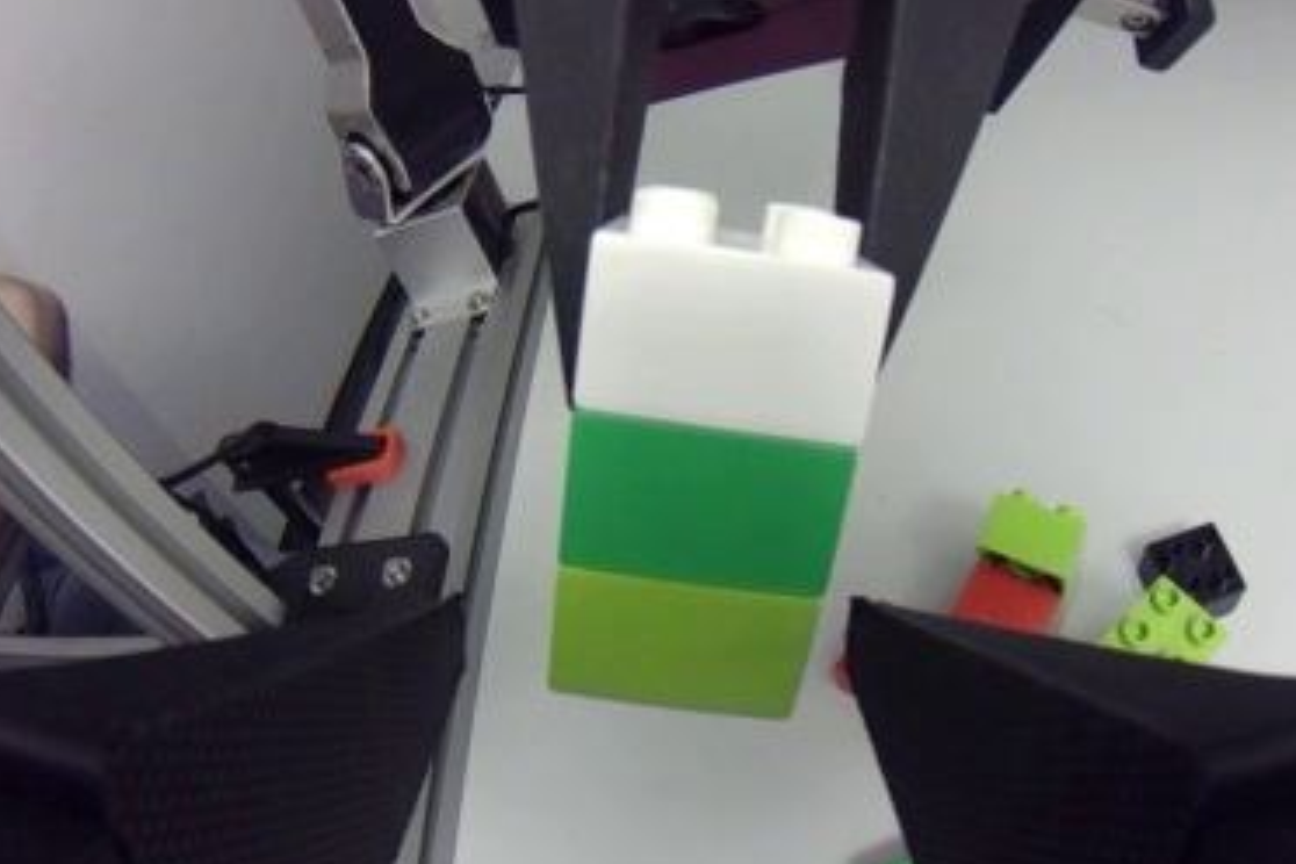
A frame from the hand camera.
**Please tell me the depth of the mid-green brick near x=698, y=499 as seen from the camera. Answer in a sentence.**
The camera is 86 millimetres from the mid-green brick near x=698, y=499.

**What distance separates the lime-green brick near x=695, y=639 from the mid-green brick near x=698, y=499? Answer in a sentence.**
I get 18 millimetres.

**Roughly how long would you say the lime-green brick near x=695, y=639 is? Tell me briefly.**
Approximately 31 millimetres.

